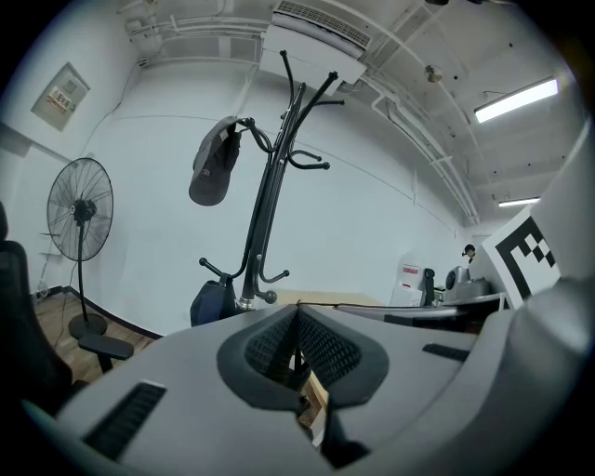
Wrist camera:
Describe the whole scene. A gripper with dark textured fingers is in the foreground of a white-walled room, facing a black coat rack with a dark cap hanging on it. A standing fan and part of a dark chair are on the left, and a black-and-white marker pattern is on the right. Pipes, an air vent and bright lights are on the ceiling.
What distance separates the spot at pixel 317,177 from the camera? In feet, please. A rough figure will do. 5 feet.
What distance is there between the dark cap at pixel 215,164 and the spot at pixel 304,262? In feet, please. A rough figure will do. 4 feet.
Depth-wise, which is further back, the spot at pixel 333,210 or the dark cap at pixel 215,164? The spot at pixel 333,210.
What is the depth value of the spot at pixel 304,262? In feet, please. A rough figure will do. 4 feet.
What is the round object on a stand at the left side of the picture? It is a black standing fan.
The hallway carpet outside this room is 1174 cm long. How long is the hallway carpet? 1174 cm
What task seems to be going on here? It looks like the gripper is working around a coat rack, perhaps to take down or hang up headwear.
